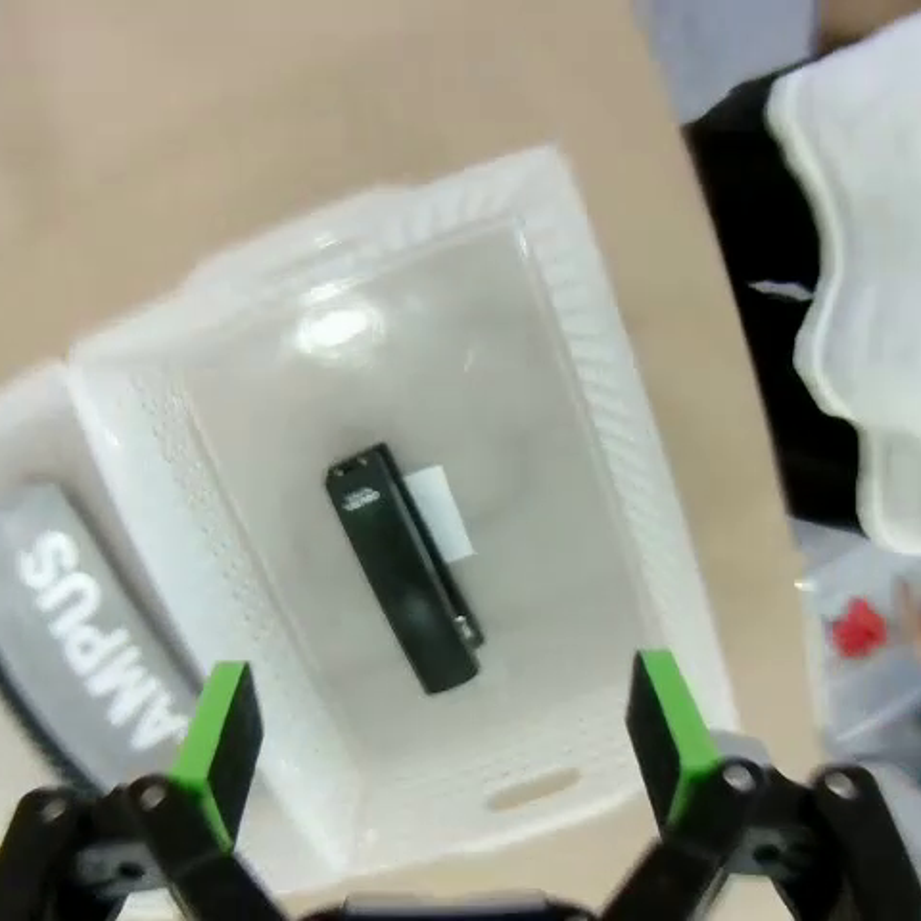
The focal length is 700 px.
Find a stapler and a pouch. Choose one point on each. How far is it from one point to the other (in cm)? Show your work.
Stapler: at (400, 565), depth ≈ 31.4 cm
Pouch: at (71, 614), depth ≈ 31.5 cm
Gap in the image plane ≈ 17.2 cm
Depth gap = 31.5 − 31.4 = 0.1 cm
Total distance = √(gap in the image plane² + depth gap²) = √(17.2² + 0.1²) = 17.2 cm
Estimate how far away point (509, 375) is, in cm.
33.2
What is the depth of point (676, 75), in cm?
97.0
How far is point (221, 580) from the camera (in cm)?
32.2
